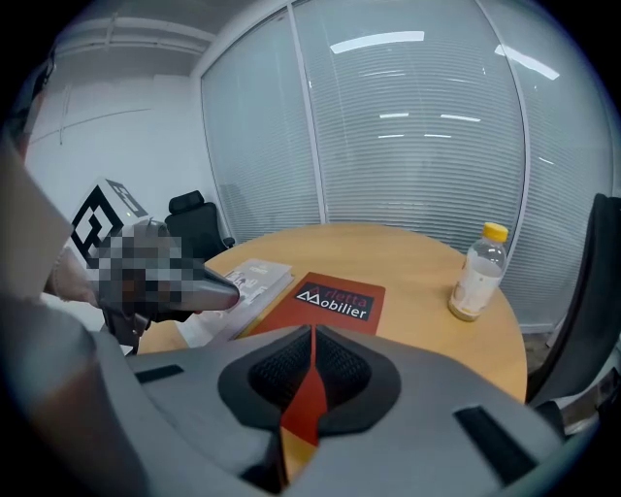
### The point at (247,229) — depth (metres)?
1.250 m

### Is the point at (240,333) more in the foreground than the point at (383,135)?
yes

### Which sits further from the lens, the point at (435,347) or the point at (182,264)?
the point at (435,347)

### Can you measure the point at (383,135) to the point at (182,264) (metres)?
0.841 m

### Could you check if the point at (208,225) is closer to the camera than 2 m?
yes

### Find the distance between the point at (227,267) and the camera. I need it in metres.
0.490 m

